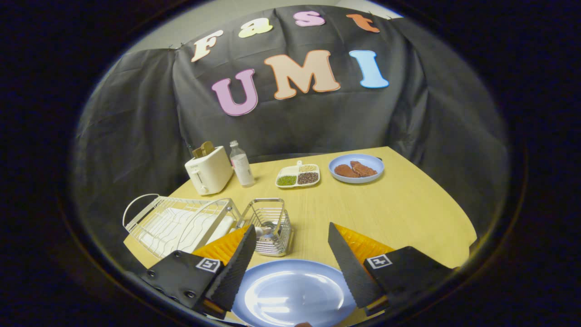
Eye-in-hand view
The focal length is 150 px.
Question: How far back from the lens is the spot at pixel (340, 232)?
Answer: The estimated depth of the spot at pixel (340, 232) from the camera is 0.110 metres.

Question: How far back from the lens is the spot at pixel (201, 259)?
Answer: The estimated depth of the spot at pixel (201, 259) from the camera is 0.061 metres.

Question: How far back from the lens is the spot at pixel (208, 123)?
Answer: The estimated depth of the spot at pixel (208, 123) from the camera is 0.814 metres.

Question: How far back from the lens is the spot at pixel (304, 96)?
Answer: The estimated depth of the spot at pixel (304, 96) from the camera is 0.660 metres.

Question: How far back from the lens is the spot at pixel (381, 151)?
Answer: The estimated depth of the spot at pixel (381, 151) from the camera is 0.585 metres.

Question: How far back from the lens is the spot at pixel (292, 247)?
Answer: The estimated depth of the spot at pixel (292, 247) from the camera is 0.272 metres.

